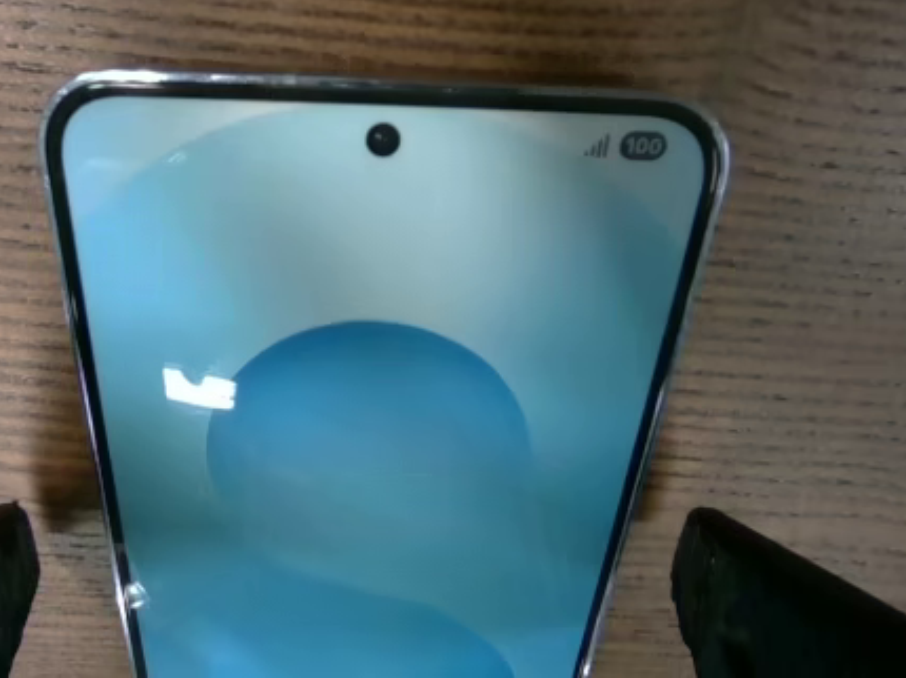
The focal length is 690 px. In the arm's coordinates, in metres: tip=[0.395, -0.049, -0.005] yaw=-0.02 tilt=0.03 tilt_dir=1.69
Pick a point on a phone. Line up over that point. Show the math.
Phone: at (380, 264)
Going straight down, the gripper lands at: (359, 542)
Error right in the picture ≈ 0.002 m
Error up in the picture ≈ 0.043 m
Picture right, in the arm's axes = (cos(yaw), sin(yaw)) = (cos(-0.02), sin(-0.02)) = (1.000, -0.020)
Picture up, in the arm's axes = (-sin(yaw), cos(yaw)) = (0.020, 1.000)
Move = error right × picture right + error up × picture up = 0.002 × (1.000, -0.020) + 0.043 × (0.020, 1.000) = (0.003, 0.043) m
New position = tip + move = (0.395, -0.049) + (0.003, 0.043) = (0.398, -0.006) m
Length of the move = √(0.003² + 0.043²) = 0.043 m
Lined up to begin with (within 0.02 m)? 0.043 ≥ 0.02, so no
